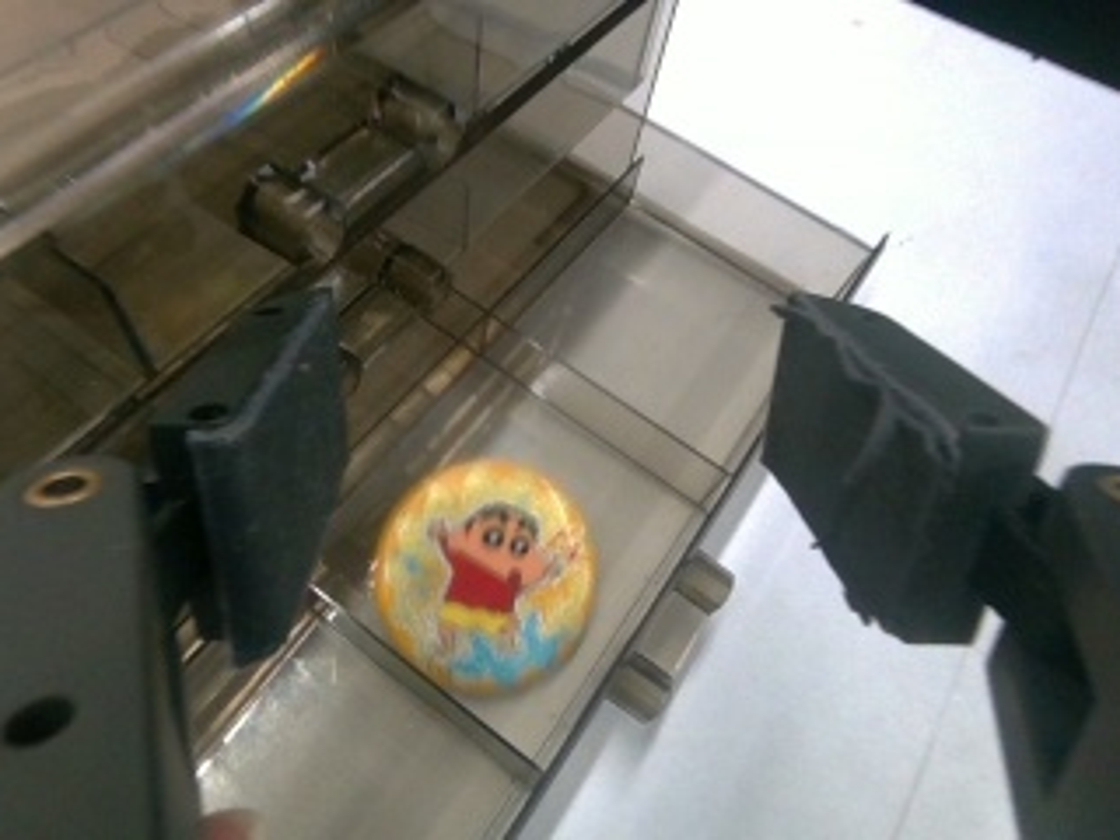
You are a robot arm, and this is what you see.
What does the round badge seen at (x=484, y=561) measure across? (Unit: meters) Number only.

0.045

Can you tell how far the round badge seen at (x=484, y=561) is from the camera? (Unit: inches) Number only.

6.3

